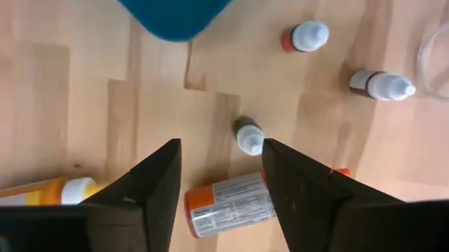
Q: If I'm facing the camera, should I look to my left or right of the yellow bottle at (59,191) to find the small bottle at (383,86)?
A: left
Q: Which border of the image, right or left, is nearer to the yellow bottle at (59,191)?
A: left
